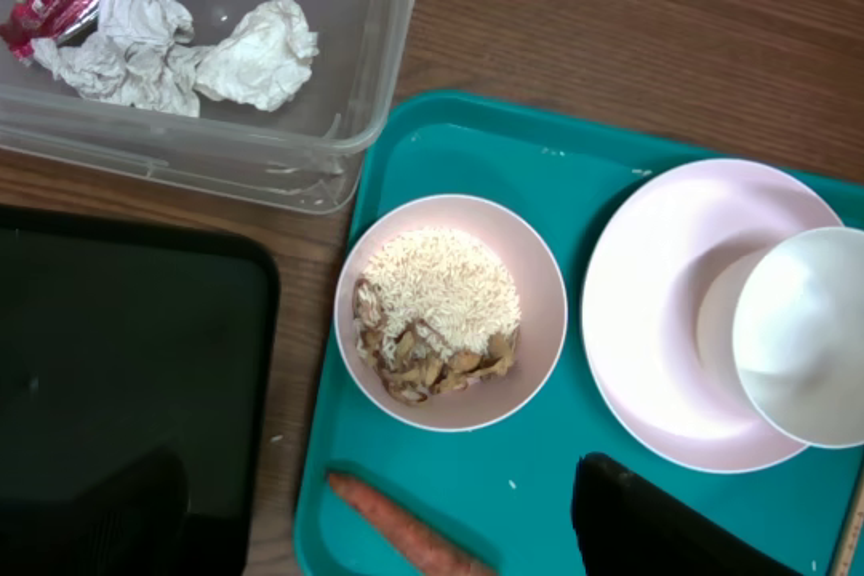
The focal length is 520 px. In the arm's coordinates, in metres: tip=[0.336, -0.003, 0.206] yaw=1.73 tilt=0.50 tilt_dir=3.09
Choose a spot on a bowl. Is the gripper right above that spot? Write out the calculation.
Bowl: at (464, 410)
Where the gripper would land: (343, 367)
Gap right in the image ≈ 0.065 m
Gap up in the image ≈ -0.025 m
Image right, in the arm's axes = (cos(yaw), sin(yaw)) = (cos(1.73), sin(1.73)) = (-0.159, 0.987)
Image up, in the arm's axes = (-sin(yaw), cos(yaw)) = (-0.987, -0.159)
Move = gap right * image right + gap up * image up = 0.065 * (-0.159, 0.987) + (-0.025) * (-0.987, -0.159) = (0.014, 0.068) m
Goal = tip + move = (0.336, -0.003) + (0.014, 0.068) = (0.350, 0.065) m
Distance to move = sqrt(0.014^2 + 0.068^2) = 0.069 m
Lined up (within 0.02 m)? 0.069 >= 0.02, so no
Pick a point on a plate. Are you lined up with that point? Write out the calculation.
Plate: at (720, 208)
Where the gripper would land: (343, 367)
Gap right in the image ≈ 0.238 m
Gap up in the image ≈ 0.093 m
Image right, in the arm's axes = (cos(yaw), sin(yaw)) = (cos(1.73), sin(1.73)) = (-0.159, 0.987)
Image up, in the arm's axes = (-sin(yaw), cos(yaw)) = (-0.987, -0.159)
Move = gap right * image right + gap up * image up = 0.238 * (-0.159, 0.987) + 0.093 * (-0.987, -0.159) = (-0.130, 0.220) m
Goal = tip + move = (0.336, -0.003) + (-0.130, 0.220) = (0.206, 0.217) m
Distance to move = sqrt((-0.130)^2 + 0.220^2) = 0.256 m
Lined up (within 0.02 m)? 0.256 >= 0.02, so no
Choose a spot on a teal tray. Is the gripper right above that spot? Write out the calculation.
Teal tray: at (546, 162)
Where the gripper would land: (343, 367)
Gap right in the image ≈ 0.125 m
Gap up in the image ≈ 0.120 m
Image right, in the arm's axes = (cos(yaw), sin(yaw)) = (cos(1.73), sin(1.73)) = (-0.159, 0.987)
Image up, in the arm's axes = (-sin(yaw), cos(yaw)) = (-0.987, -0.159)
Move = gap right * image right + gap up * image up = 0.125 * (-0.159, 0.987) + 0.120 * (-0.987, -0.159) = (-0.138, 0.104) m
Goal = tip + move = (0.336, -0.003) + (-0.138, 0.104) = (0.198, 0.101) m
Distance to move = sqrt((-0.138)^2 + 0.104^2) = 0.173 m
Lined up (within 0.02 m)? 0.173 >= 0.02, so no
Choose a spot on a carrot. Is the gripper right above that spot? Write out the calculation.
Carrot: at (429, 551)
Where the gripper would land: (343, 367)
Gap right in the image ≈ 0.049 m
Gap up in the image ≈ -0.105 m
Image right, in the arm's axes = (cos(yaw), sin(yaw)) = (cos(1.73), sin(1.73)) = (-0.159, 0.987)
Image up, in the arm's axes = (-sin(yaw), cos(yaw)) = (-0.987, -0.159)
Move = gap right * image right + gap up * image up = 0.049 * (-0.159, 0.987) + (-0.105) * (-0.987, -0.159) = (0.096, 0.065) m
Goal = tip + move = (0.336, -0.003) + (0.096, 0.065) = (0.432, 0.062) m
Distance to move = sqrt(0.096^2 + 0.065^2) = 0.116 m
Lined up (within 0.02 m)? 0.116 >= 0.02, so no
